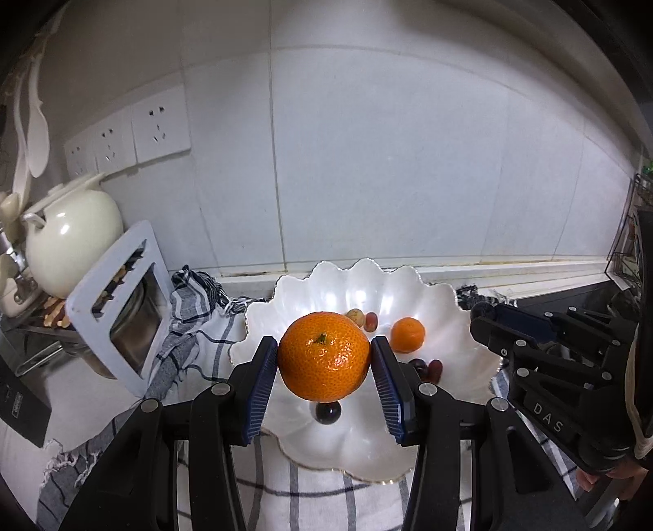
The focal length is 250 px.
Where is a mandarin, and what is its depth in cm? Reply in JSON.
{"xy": [323, 362], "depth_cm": 10.4}
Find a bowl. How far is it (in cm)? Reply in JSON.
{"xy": [460, 314], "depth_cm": 28.9}
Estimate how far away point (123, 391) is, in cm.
24.2
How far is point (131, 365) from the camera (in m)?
0.226
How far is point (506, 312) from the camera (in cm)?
15.2
